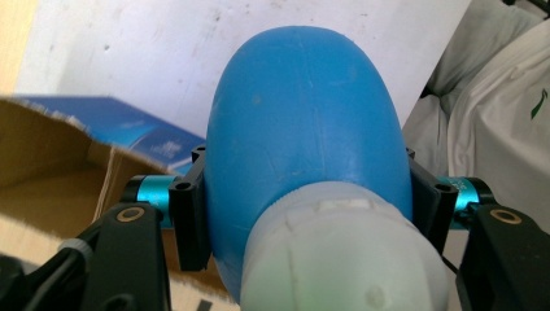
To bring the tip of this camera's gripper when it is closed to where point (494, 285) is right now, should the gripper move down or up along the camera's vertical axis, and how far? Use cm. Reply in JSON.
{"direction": "down", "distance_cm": 2.0}

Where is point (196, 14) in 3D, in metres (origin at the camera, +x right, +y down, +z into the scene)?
(-0.101, -0.180, 0.358)

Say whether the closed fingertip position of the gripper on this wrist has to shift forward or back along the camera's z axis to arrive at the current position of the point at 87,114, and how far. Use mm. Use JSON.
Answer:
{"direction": "forward", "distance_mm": 147}

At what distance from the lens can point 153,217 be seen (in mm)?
72

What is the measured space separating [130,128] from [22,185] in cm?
12.3

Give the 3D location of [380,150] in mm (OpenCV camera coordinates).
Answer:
(30, -1, 81)

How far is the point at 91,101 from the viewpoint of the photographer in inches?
12.21

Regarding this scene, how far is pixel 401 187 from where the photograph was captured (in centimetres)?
8.4

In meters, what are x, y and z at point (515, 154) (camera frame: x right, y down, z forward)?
(0.363, -0.001, 0.422)

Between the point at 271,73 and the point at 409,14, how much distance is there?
14.70 inches

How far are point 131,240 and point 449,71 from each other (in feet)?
2.042

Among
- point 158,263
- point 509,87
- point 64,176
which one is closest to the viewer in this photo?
point 158,263

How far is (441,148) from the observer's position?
519 mm

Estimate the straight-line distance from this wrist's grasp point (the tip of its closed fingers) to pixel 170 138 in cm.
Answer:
24.4

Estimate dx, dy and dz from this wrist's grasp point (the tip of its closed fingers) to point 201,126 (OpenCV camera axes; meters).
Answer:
(-0.112, -0.048, 0.277)

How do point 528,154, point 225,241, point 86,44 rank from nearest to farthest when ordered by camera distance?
1. point 225,241
2. point 86,44
3. point 528,154

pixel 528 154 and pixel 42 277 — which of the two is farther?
pixel 528 154

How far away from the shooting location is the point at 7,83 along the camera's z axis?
1.206 feet

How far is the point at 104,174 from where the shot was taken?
0.378m

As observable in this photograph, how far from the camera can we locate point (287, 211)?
0.204 feet

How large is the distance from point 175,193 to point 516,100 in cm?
57.1

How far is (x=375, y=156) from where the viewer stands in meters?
0.080

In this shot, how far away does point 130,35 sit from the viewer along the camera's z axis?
360 mm

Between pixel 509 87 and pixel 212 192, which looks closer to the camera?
pixel 212 192

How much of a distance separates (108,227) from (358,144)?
2.66 inches
